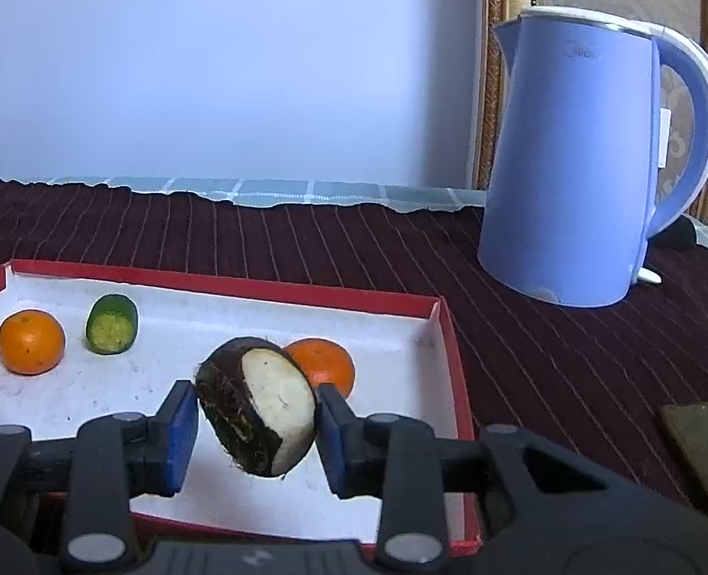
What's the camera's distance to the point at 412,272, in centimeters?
The depth is 45 centimeters.
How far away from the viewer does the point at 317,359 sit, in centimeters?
Estimated at 27 centimeters.
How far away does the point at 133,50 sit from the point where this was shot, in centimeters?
The depth is 81 centimeters.
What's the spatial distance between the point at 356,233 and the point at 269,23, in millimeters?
Straight line: 473 millimeters.
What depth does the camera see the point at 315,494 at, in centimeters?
About 23 centimeters from the camera.
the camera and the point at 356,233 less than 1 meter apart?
yes
